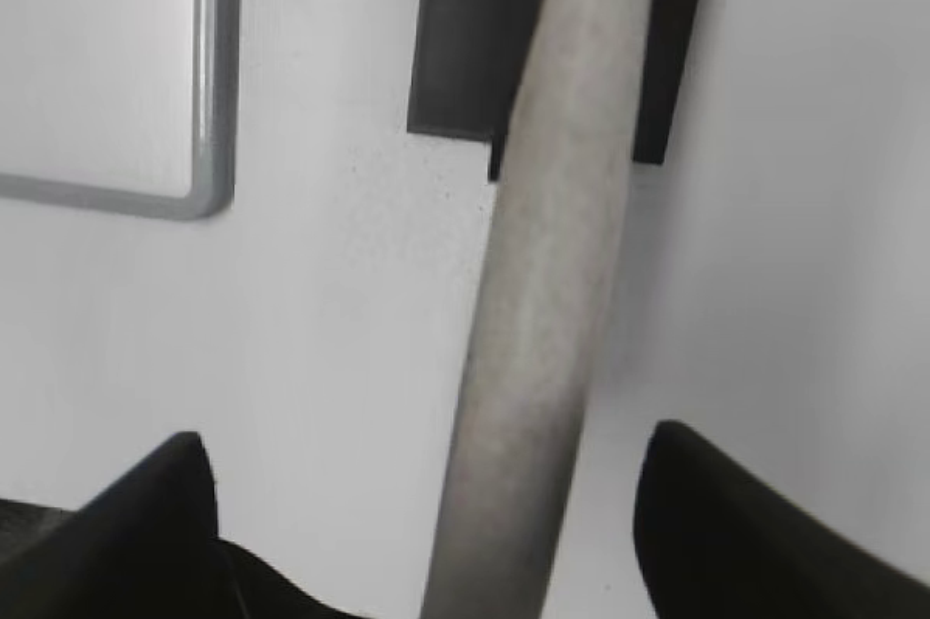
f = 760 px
Which side of the fingers is the grey knife on, and how far over?
Looks like 0.015 m to the right.
in gripper frame, up/down to the grey knife?
Approximately 0.032 m up.
Could you estimate how far the grey knife is from the camera?
0.095 m from the camera.
